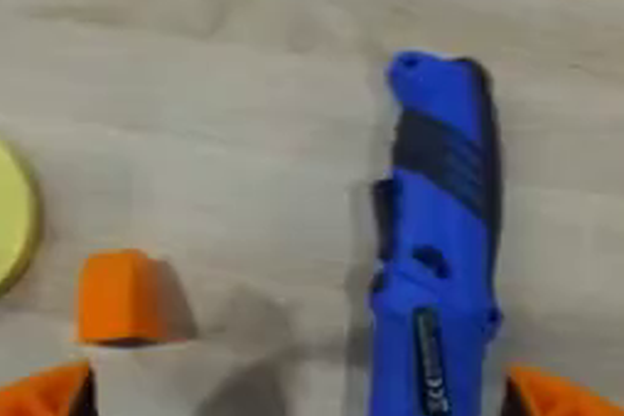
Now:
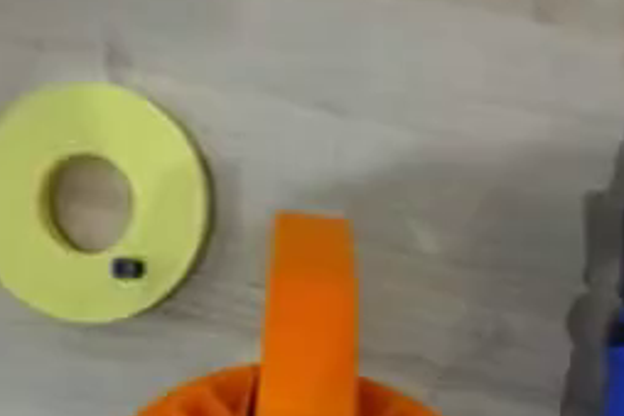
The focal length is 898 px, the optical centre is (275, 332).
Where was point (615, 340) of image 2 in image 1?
[373, 291]
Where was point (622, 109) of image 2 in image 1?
[368, 116]
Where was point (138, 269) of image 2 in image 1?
out of view
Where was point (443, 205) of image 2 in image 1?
[232, 200]
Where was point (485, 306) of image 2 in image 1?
[274, 281]
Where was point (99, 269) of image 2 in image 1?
out of view
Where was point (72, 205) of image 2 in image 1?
out of view
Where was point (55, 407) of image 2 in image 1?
out of view
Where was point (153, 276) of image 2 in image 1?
out of view
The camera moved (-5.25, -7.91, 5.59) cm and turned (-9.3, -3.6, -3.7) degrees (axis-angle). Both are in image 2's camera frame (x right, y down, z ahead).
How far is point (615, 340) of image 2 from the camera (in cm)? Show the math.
In image 1: (373, 291)
Lens distortion: small
With the camera's turn undone = (373, 291) rotated by (9.3, 3.6, 3.7) degrees = (441, 150)
Parallax in y = 150 - 340 = -190 px
Pixels from centre = 150 - 332 = -182 px
Depth = (focal length * move down - pixels from centre * move ahead) / parallax = (898 * (-7.91) - (-182) * 5.59) / (-190) = (-7103.18 - (-1017.38)) / (-190) = -6085.8 / (-190) = 32.0 cm
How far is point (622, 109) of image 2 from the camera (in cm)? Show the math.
In image 1: (368, 116)
Lens distortion: small
With the camera's turn undone = (368, 116) rotated by (9.3, 3.6, 3.7) degrees = (452, -40)
Parallax in x = 452 - 622 = -170 px
Pixels from centre = 452 - 275 = 177 px
Depth = (focal length * move right - pixels from centre * move ahead) / parallax = (898 * (-5.25) - 177 * 5.59) / (-170) = (-4714.5 - 989.43) / (-170) = -5703.93 / (-170) = 33.6 cm
